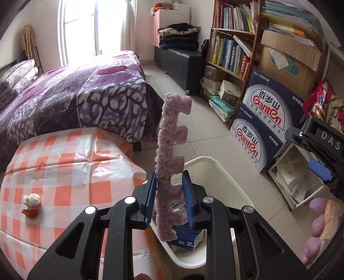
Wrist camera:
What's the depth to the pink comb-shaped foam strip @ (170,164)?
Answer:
118 mm.
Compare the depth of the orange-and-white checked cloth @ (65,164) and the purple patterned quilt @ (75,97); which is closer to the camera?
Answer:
The orange-and-white checked cloth.
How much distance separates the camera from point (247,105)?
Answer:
663 mm.
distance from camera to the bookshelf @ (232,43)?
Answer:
655 mm.
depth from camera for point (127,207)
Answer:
68 mm.
